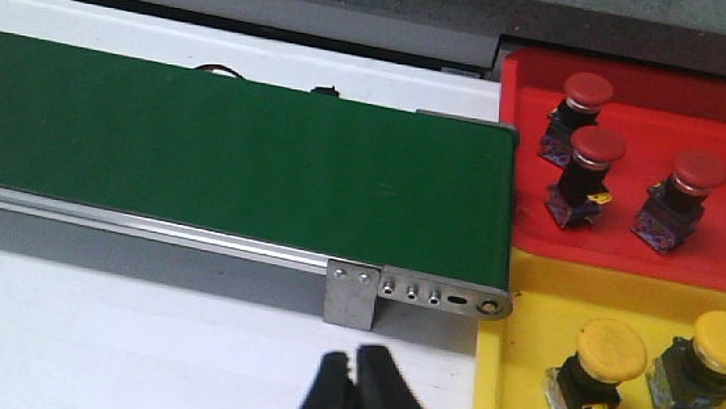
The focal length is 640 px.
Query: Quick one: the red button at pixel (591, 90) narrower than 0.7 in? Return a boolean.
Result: False
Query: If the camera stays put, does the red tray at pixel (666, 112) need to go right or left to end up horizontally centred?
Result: left
